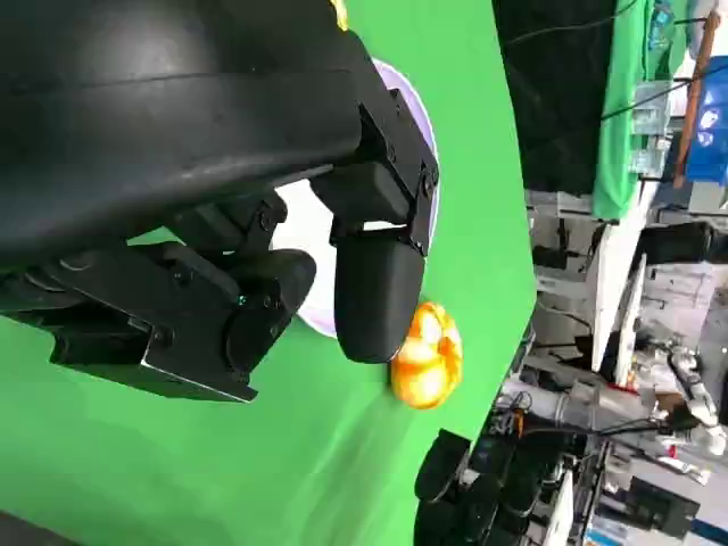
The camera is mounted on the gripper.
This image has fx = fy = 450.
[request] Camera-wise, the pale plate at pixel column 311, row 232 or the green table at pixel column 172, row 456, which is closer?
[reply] The green table.
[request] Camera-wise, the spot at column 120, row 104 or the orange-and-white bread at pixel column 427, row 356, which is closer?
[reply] The spot at column 120, row 104.
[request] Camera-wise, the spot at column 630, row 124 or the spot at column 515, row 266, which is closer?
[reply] The spot at column 515, row 266.
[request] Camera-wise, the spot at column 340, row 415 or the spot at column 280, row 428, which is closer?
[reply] The spot at column 280, row 428.
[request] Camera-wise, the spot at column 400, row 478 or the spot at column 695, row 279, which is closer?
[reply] The spot at column 400, row 478.
